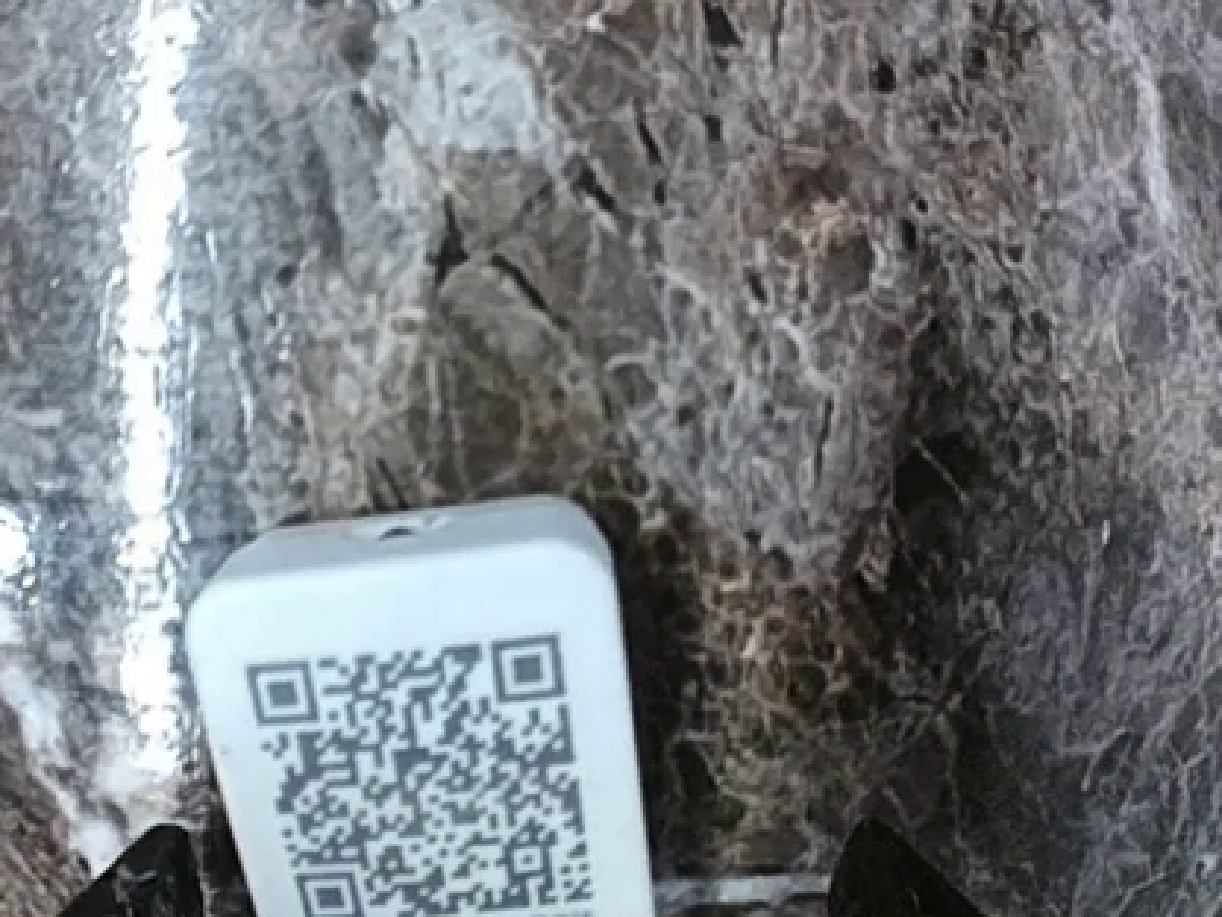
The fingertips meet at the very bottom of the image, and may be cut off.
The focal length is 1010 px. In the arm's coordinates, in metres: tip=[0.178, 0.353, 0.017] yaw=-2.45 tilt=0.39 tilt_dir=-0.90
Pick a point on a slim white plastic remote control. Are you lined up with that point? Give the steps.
Slim white plastic remote control: at (412, 689)
Where the gripper would land: (516, 880)
Gap right in the picture ≈ -0.008 m
Gap up in the picture ≈ 0.028 m
Picture right, in the arm's axes = (cos(yaw), sin(yaw)) = (cos(-2.45), sin(-2.45)) = (-0.770, -0.638)
Picture up, in the arm's axes = (-sin(yaw), cos(yaw)) = (0.638, -0.770)
Move = gap right · picture right + gap up · picture up = -0.008 · (-0.770, -0.638) + 0.028 · (0.638, -0.770) = (0.024, -0.016) m
New position = tip + move = (0.178, 0.353) + (0.024, -0.016) = (0.202, 0.337) m
Length of the move = √(0.024² + (-0.016)²) = 0.029 m
Lined up (within 0.02 m)? 0.029 ≥ 0.02, so no
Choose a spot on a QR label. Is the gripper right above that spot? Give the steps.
QR label: at (427, 795)
Where the gripper would land: (516, 880)
Gap right in the picture ≈ -0.007 m
Gap up in the picture ≈ 0.018 m
Picture right, in the arm's axes = (cos(yaw), sin(yaw)) = (cos(-2.45), sin(-2.45)) = (-0.770, -0.638)
Picture up, in the arm's axes = (-sin(yaw), cos(yaw)) = (0.638, -0.770)
Move = gap right · picture right + gap up · picture up = -0.007 · (-0.770, -0.638) + 0.018 · (0.638, -0.770) = (0.017, -0.009) m
New position = tip + move = (0.178, 0.353) + (0.017, -0.009) = (0.195, 0.344) m
Length of the move = √(0.017² + (-0.009)²) = 0.019 m
Lined up (within 0.02 m)? 0.019 < 0.02, so yes
